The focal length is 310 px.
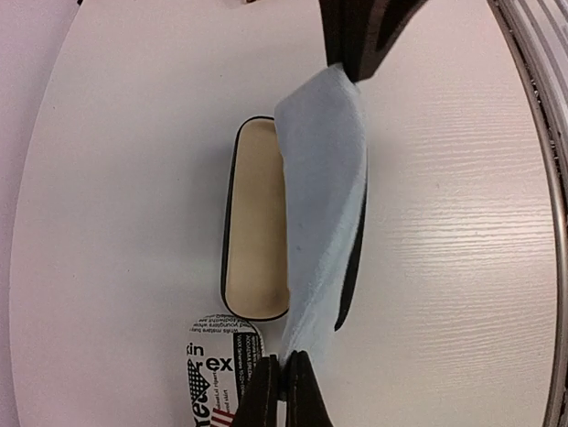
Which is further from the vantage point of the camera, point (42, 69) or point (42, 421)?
point (42, 69)

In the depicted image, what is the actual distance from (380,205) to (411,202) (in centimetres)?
2.5

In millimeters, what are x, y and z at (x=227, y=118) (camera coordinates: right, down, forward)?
(-56, -94, 298)

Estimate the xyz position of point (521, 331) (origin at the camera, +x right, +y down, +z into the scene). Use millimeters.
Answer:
(194, 96, 191)

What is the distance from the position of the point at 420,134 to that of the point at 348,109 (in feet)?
0.544

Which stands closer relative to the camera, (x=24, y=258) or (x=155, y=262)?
(x=155, y=262)

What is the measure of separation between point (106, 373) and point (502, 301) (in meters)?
0.399

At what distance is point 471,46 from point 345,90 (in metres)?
0.246

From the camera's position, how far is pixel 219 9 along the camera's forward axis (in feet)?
1.106

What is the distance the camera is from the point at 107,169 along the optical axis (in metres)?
0.332

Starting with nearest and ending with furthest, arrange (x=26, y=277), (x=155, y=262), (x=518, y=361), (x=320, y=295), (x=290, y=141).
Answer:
(x=320, y=295), (x=290, y=141), (x=518, y=361), (x=155, y=262), (x=26, y=277)

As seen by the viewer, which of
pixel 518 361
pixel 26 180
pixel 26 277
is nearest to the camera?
pixel 518 361

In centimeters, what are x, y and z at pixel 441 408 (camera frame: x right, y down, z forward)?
(12.9, 15.7, 19.7)

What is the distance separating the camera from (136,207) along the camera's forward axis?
1.010 ft

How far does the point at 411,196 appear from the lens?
0.781ft

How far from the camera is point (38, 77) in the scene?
0.434m

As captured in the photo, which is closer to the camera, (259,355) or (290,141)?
(290,141)

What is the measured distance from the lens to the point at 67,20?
0.479m

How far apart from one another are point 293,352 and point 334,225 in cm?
4.5

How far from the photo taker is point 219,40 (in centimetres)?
32.4

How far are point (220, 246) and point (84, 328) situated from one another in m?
0.211

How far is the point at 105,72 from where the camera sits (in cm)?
37.6

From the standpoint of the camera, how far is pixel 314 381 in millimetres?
76
